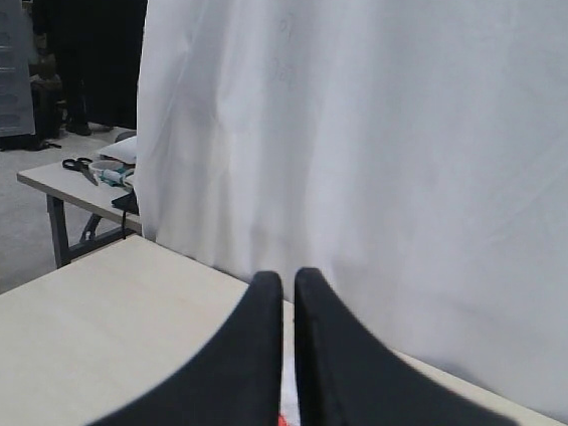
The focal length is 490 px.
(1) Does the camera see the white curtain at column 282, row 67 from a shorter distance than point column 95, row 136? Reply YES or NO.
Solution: YES.
